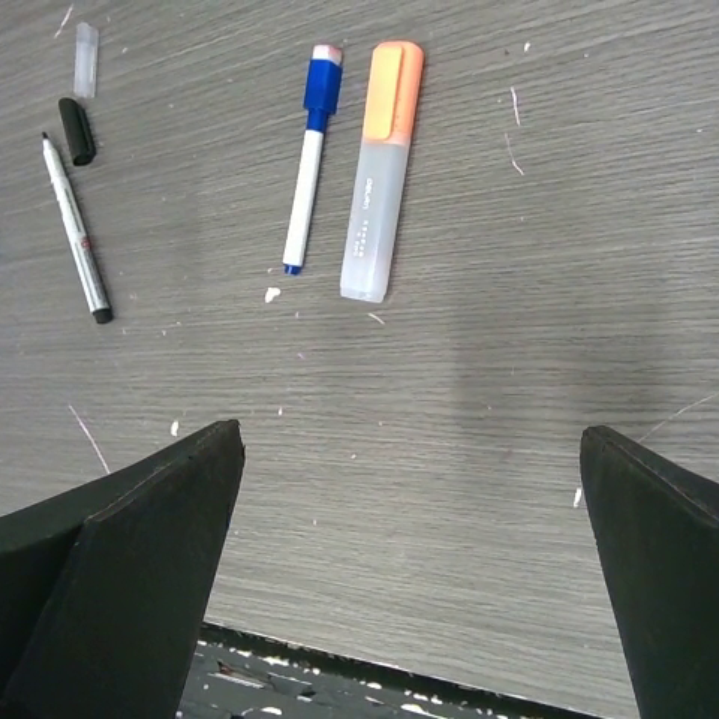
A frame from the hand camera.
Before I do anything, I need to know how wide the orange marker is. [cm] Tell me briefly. Looks like 2.2 centimetres.
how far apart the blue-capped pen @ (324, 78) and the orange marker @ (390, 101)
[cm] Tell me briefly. roughly 4.3 centimetres
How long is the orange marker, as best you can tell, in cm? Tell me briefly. Around 11.5 centimetres long.
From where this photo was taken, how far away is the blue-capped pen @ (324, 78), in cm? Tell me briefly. Estimated at 28.0 centimetres.
